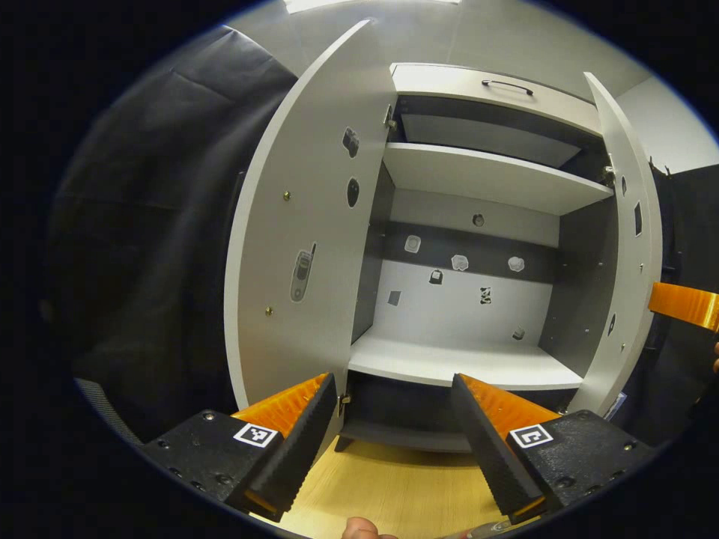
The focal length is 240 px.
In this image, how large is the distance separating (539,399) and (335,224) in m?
0.561

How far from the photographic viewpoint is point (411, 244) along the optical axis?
59.6 centimetres

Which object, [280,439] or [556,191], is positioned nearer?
[280,439]

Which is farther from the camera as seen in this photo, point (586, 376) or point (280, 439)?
point (586, 376)

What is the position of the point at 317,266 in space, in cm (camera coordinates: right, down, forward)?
(-4.1, -0.3, 22.8)

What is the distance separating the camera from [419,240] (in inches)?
23.20

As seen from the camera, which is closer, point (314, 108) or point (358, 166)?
point (314, 108)

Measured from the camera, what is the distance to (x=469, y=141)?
492 mm

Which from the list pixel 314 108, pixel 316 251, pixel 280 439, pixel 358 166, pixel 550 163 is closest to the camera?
pixel 280 439

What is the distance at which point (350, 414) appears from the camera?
44.4cm

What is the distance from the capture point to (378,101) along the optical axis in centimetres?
27.3

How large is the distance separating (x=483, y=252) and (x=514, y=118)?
38.1 cm

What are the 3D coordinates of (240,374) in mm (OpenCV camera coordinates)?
(-84, 79, 135)

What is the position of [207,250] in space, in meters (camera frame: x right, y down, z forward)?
(-0.397, -0.056, 0.532)

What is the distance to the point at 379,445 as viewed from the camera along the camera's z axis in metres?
0.440

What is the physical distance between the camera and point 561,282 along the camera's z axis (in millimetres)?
431

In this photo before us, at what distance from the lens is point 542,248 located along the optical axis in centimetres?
48.4

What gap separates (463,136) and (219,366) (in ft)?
3.299

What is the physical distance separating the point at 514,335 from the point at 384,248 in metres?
0.440

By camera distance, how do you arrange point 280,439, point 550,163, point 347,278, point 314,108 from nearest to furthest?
1. point 280,439
2. point 314,108
3. point 347,278
4. point 550,163

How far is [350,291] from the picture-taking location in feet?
1.092

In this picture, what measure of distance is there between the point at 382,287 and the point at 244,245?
0.515 m

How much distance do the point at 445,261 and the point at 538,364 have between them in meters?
0.366
